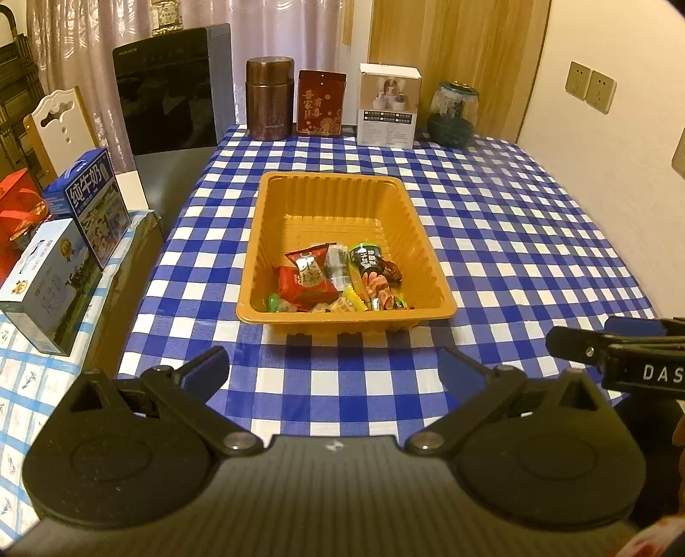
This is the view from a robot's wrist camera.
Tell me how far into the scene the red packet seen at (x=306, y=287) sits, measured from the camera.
0.345 m.

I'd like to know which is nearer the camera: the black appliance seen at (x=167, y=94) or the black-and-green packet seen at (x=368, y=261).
The black-and-green packet.

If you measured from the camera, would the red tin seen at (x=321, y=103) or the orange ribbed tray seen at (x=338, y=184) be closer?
The orange ribbed tray.

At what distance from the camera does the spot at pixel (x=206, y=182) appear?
0.554 m.

